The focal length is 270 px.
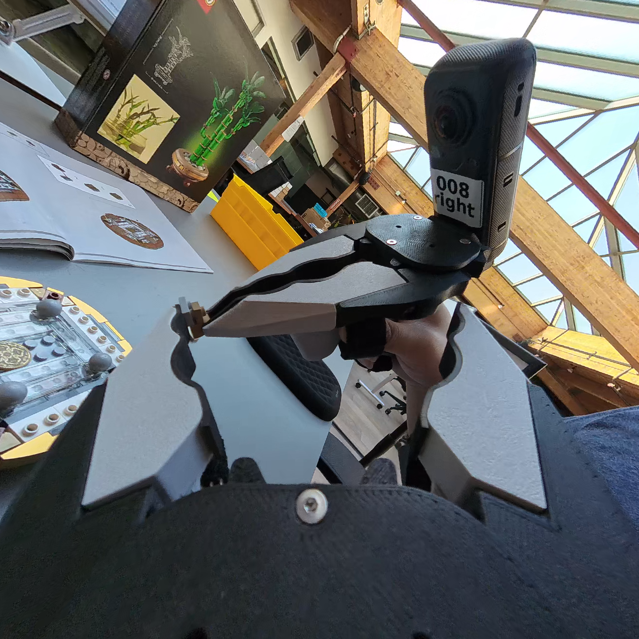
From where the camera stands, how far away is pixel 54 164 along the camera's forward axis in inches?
10.93

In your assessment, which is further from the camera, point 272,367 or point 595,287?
point 595,287

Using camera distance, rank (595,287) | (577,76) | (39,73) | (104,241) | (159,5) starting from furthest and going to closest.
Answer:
(577,76), (595,287), (39,73), (159,5), (104,241)

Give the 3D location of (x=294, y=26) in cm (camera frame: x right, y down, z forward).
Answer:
(-41.2, -487.9, 445.9)

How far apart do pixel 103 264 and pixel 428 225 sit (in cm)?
27.0

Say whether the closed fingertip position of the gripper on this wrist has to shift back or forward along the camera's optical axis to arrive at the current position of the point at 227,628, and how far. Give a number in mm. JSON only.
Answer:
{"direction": "back", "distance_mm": 115}

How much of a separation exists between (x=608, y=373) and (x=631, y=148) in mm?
3791

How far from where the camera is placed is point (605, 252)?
4.922 m

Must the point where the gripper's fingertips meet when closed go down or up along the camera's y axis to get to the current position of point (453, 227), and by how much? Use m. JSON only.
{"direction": "up", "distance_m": 0.044}

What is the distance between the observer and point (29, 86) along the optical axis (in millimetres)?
351

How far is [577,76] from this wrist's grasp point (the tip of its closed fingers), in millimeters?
7073

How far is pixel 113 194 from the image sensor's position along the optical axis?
1.092 ft

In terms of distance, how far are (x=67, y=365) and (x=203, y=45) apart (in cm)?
41.4

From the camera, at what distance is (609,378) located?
471.5cm

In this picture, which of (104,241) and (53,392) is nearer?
(53,392)

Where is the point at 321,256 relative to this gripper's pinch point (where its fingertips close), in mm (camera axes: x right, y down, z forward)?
(2, -23, 6)

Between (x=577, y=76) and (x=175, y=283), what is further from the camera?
(x=577, y=76)

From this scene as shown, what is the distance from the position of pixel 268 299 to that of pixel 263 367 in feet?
0.716

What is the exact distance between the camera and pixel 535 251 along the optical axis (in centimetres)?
382.2

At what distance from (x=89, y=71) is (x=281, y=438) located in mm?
486

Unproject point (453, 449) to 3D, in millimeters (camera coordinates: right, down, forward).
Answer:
(31, 31, 63)

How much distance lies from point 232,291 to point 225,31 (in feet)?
1.337

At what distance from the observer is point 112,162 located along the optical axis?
367mm

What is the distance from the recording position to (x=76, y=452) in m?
0.064

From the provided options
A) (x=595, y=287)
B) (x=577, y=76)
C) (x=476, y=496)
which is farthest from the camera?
(x=577, y=76)

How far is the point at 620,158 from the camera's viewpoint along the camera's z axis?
4.569 meters

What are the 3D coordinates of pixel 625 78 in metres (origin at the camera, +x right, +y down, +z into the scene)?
(4.636, -3.657, 4.066)
